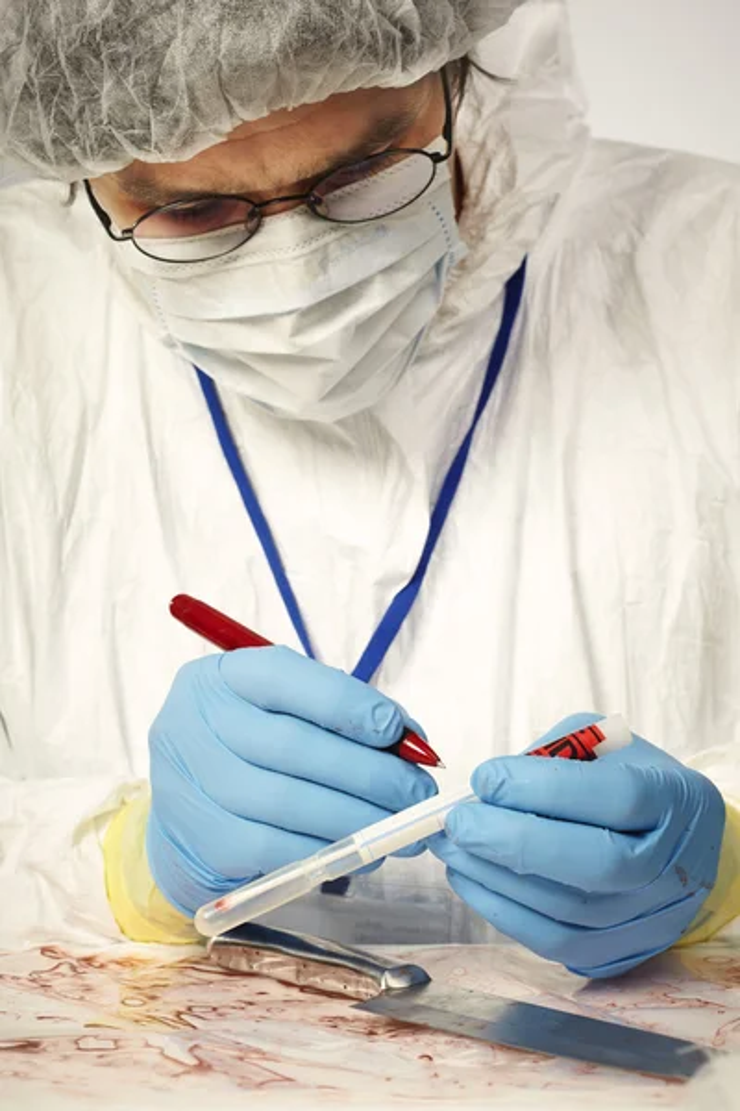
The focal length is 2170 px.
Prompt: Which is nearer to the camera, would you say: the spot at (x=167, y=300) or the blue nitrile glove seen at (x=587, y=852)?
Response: the blue nitrile glove seen at (x=587, y=852)

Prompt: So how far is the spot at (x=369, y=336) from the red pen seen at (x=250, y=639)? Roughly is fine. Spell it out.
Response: one hundred forty-seven millimetres

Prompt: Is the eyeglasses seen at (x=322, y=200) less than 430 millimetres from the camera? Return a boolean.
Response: false

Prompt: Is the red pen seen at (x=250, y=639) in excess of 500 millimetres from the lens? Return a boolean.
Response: true

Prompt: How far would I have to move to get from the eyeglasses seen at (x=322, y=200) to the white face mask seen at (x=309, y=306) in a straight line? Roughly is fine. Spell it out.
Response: forty-three millimetres

